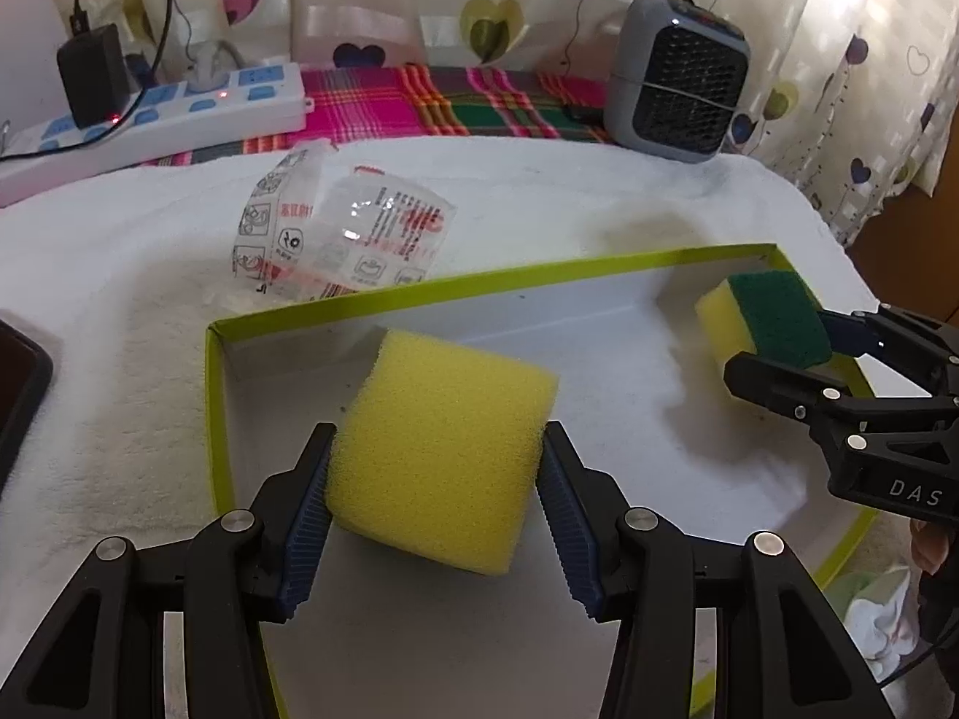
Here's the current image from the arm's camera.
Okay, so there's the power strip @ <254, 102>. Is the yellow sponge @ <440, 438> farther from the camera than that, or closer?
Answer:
Closer.
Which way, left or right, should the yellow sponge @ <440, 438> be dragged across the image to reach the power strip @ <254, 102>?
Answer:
Left.
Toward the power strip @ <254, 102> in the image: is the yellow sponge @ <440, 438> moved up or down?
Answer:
Up.
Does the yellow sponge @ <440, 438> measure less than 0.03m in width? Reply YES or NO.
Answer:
NO.
